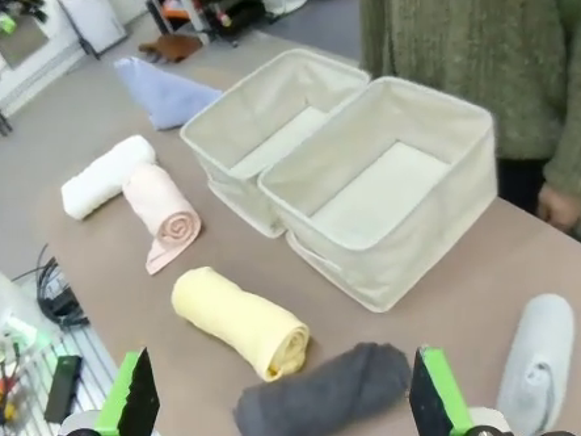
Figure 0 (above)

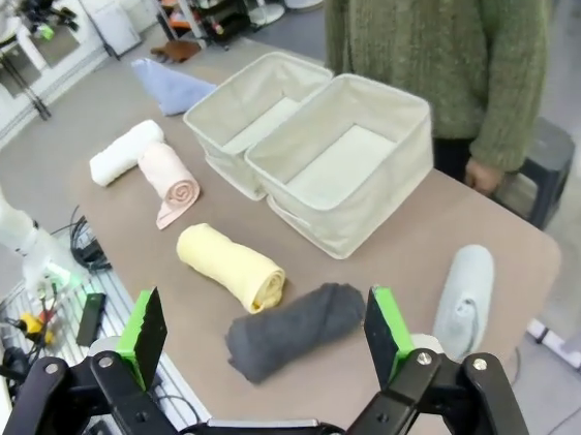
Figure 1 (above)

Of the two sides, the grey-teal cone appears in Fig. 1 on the right.
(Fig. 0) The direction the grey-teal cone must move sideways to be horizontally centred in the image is left.
